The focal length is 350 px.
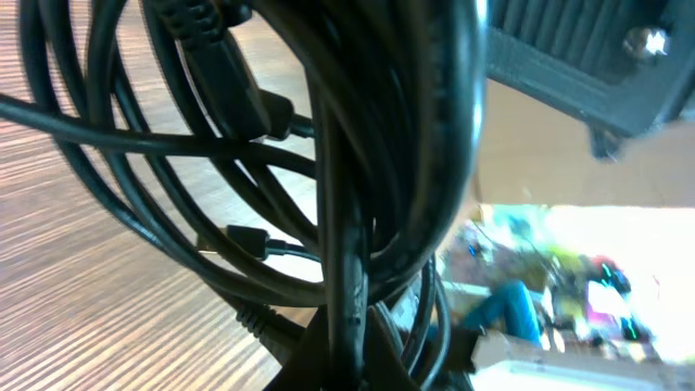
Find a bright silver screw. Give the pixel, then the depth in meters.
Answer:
(652, 42), 0.086 meters

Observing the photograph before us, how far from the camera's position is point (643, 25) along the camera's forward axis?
86 mm

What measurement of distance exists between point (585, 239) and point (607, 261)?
170 mm

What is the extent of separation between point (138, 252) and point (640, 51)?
28.9 cm

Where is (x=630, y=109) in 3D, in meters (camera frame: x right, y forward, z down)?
(0.075, 0.093, -0.023)

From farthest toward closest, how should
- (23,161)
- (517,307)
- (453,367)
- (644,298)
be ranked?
(644,298) > (517,307) > (453,367) > (23,161)

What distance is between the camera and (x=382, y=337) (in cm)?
7.2

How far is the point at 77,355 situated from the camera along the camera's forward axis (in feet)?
0.740

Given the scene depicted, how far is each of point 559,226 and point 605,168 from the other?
1792 mm

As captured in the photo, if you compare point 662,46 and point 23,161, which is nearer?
point 662,46

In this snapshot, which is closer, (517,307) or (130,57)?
(130,57)

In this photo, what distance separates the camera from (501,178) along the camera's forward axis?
32.75 inches

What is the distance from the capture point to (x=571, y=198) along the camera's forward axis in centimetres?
74.9

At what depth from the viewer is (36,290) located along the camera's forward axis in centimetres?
20.8

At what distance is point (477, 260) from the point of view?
103.32 inches

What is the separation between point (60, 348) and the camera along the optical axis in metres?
0.219

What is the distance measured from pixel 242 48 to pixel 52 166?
17.4 centimetres

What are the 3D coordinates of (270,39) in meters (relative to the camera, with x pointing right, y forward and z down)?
(-0.074, 0.336, -0.150)
